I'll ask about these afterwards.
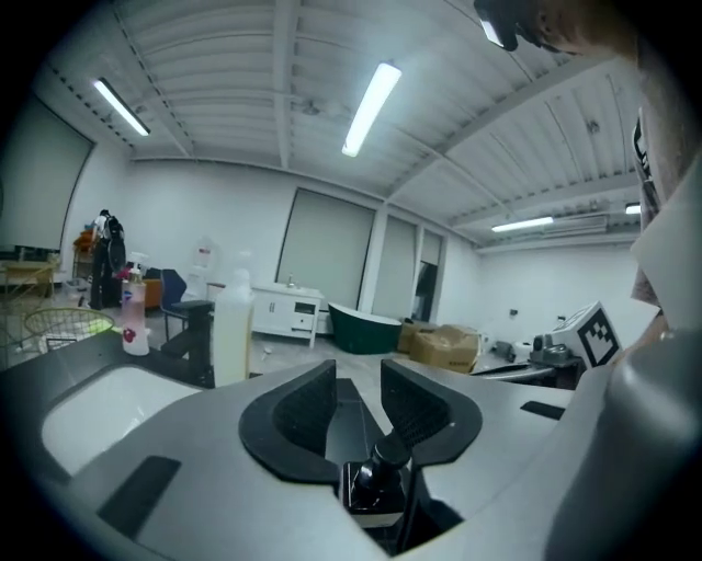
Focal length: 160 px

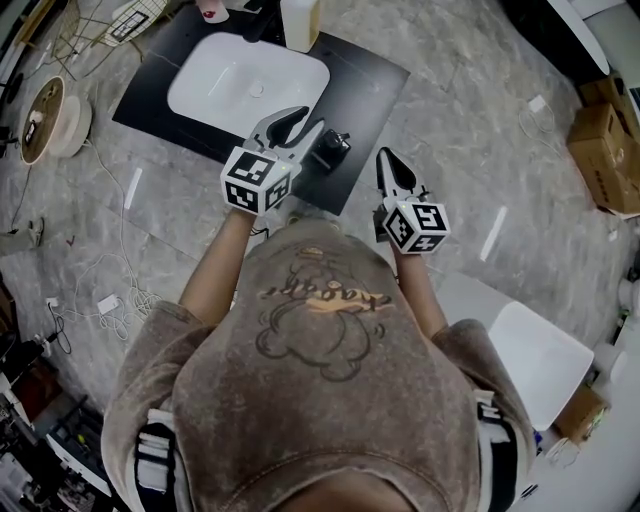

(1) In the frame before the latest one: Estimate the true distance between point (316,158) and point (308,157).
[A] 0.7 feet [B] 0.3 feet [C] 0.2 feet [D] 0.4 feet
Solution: [D] 0.4 feet
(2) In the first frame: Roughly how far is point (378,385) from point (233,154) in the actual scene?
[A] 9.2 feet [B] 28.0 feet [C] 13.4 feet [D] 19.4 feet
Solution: [C] 13.4 feet
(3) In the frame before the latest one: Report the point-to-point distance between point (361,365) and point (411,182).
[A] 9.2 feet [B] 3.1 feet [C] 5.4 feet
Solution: [A] 9.2 feet
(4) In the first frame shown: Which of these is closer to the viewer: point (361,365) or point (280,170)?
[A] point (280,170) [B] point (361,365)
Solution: [B] point (361,365)
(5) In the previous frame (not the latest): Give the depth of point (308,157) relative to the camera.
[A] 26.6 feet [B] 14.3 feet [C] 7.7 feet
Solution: [C] 7.7 feet
